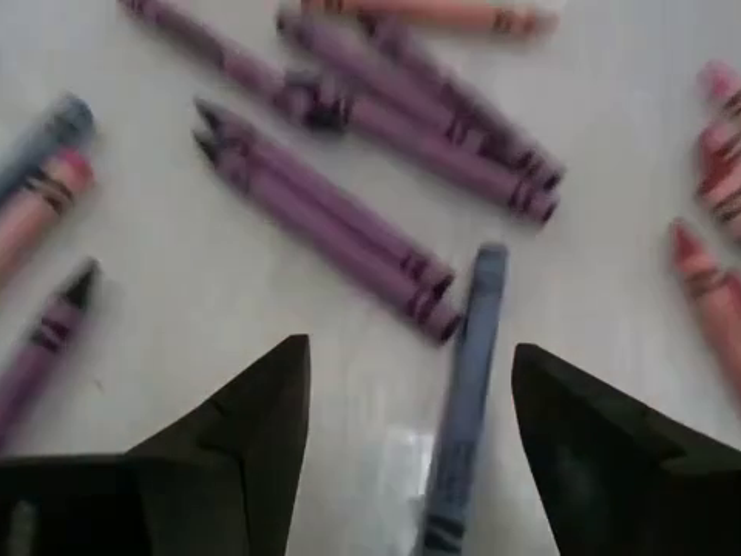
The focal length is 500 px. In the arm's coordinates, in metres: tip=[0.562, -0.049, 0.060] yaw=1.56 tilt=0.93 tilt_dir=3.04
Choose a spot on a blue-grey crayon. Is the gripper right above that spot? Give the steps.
Blue-grey crayon: at (460, 393)
Where the gripper would land: (395, 394)
Gap right in the picture ~ 0.015 m
Gap up in the picture ~ -0.001 m
Picture right, in the arm's axes = (cos(yaw), sin(yaw)) = (cos(1.56), sin(1.56)) = (0.011, 1.000)
Picture up, in the arm's axes = (-sin(yaw), cos(yaw)) = (-1.000, 0.011)
Move = gap right * picture right + gap up * picture up = 0.015 * (0.011, 1.000) + (-0.001) * (-1.000, 0.011) = (0.001, 0.015) m
Goal = tip + move = (0.562, -0.049) + (0.001, 0.015) = (0.563, -0.034) m
Distance to move = sqrt(0.001**2 + 0.015**2) = 0.015 m
Lined up (within 0.02 m)? 0.015 < 0.02, so yes
